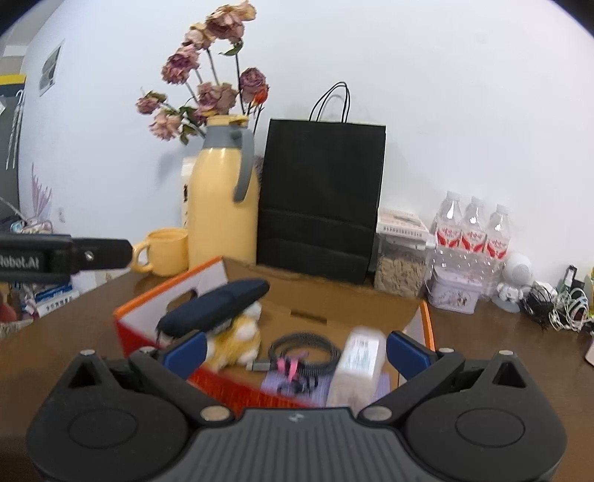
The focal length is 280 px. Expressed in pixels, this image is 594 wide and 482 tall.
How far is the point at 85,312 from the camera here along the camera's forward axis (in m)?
0.358

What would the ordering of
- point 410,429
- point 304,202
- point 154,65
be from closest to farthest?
point 410,429 → point 304,202 → point 154,65

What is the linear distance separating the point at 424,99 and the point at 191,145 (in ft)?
2.149

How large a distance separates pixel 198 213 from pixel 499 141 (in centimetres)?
67.6

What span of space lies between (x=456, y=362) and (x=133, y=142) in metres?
1.097

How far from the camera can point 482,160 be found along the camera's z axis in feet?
1.627

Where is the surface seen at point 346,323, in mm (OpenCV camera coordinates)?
(74, 85, 411)

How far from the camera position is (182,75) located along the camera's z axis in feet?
1.590

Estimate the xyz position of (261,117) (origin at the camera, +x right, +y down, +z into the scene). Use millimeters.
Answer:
(-95, -390, 640)

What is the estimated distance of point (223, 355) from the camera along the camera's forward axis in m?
0.277

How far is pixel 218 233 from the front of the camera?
0.478 m

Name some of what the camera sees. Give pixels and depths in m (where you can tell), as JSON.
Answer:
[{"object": "seed jar", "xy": [399, 274], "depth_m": 0.519}, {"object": "open orange-edged cardboard box", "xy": [155, 302], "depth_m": 0.312}, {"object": "dark blue pouch", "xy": [215, 302], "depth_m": 0.280}, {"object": "coiled black cable", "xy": [302, 343]}, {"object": "tin", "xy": [450, 296], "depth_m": 0.485}, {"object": "white packet", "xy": [358, 362], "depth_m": 0.239}]

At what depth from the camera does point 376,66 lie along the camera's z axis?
1.662 feet

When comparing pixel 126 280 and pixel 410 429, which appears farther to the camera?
pixel 126 280

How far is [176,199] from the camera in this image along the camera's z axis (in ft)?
2.652

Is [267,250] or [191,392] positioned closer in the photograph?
[191,392]

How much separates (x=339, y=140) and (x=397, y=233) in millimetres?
214

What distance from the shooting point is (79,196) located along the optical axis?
1.023m
